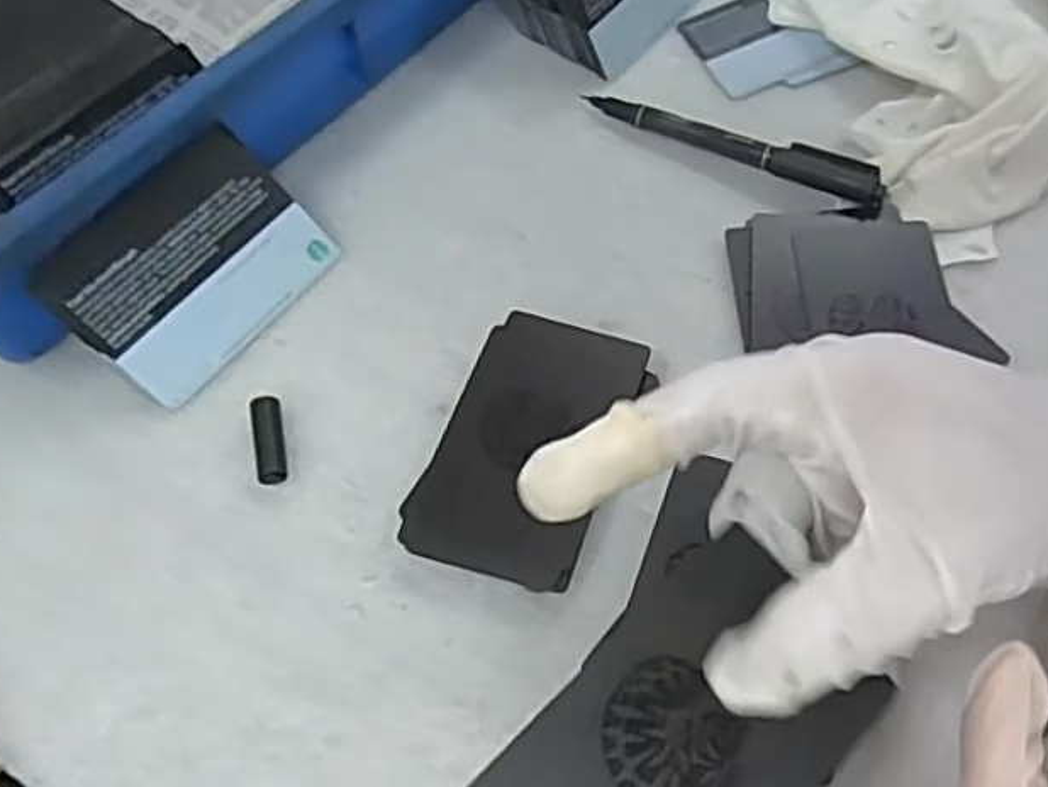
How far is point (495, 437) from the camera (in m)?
0.33
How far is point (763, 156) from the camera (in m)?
0.41
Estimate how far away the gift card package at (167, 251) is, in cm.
36.1
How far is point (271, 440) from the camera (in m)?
0.34
